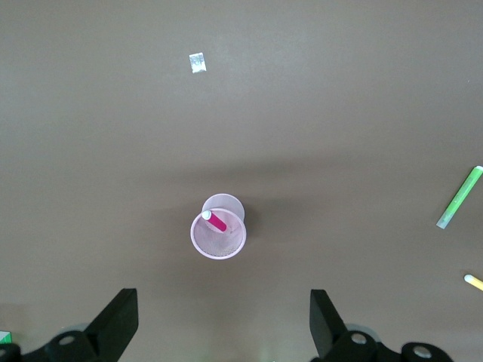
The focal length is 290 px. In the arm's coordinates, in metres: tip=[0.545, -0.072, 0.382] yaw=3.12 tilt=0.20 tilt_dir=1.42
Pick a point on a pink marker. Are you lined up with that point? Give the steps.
Pink marker: at (207, 215)
Where the gripper would land: (243, 158)
Offset right in the picture: about -0.056 m
Offset up in the picture: about -0.068 m
Picture right, in the arm's axes = (cos(yaw), sin(yaw)) = (cos(3.12), sin(3.12)) = (-1.000, 0.022)
Picture up, in the arm's axes = (-sin(yaw), cos(yaw)) = (-0.022, -1.000)
Move = offset right * picture right + offset up * picture up = -0.056 * (-1.000, 0.022) + (-0.068) * (-0.022, -1.000) = (0.057, 0.067) m
Goal = tip + move = (0.545, -0.072) + (0.057, 0.067) = (0.602, -0.005) m
Distance to move = sqrt(0.057^2 + 0.067^2) = 0.088 m
Lined up (within 0.02 m)? 0.088 >= 0.02, so no
